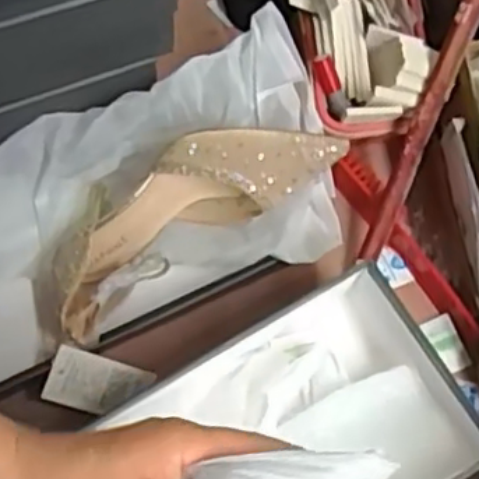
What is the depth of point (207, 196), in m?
0.592
